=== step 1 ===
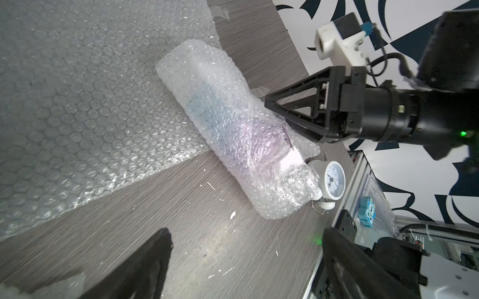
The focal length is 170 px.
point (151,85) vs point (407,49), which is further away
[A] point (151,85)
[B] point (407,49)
B
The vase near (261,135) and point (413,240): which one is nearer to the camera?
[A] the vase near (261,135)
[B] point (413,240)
A
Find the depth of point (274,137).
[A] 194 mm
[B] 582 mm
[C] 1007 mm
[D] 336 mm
A
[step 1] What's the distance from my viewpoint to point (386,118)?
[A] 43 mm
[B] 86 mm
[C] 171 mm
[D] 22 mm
C
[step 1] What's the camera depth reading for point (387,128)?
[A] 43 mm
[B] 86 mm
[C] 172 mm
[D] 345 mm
C
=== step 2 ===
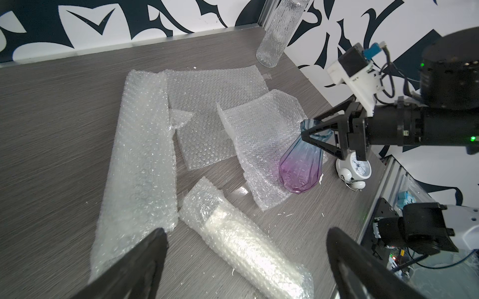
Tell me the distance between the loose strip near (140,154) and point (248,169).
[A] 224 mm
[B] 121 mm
A
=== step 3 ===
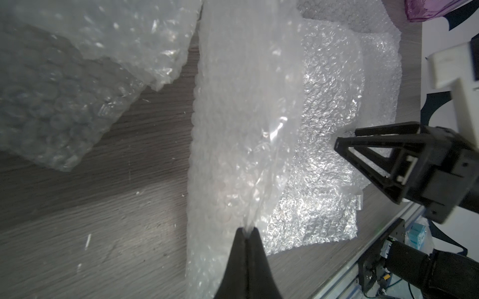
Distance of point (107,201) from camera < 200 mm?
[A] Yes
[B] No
A
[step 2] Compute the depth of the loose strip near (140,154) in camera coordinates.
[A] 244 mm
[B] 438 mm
A
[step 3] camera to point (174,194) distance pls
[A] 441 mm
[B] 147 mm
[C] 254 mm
B
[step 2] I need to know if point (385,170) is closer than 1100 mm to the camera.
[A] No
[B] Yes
B
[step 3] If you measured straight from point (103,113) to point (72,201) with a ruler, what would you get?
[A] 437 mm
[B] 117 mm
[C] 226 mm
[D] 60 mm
D
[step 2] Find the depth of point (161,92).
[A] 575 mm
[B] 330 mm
B
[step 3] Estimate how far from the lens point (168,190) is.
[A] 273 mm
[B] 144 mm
B
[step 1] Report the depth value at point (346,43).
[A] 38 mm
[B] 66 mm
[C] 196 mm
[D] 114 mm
C
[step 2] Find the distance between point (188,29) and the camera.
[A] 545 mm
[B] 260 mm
A
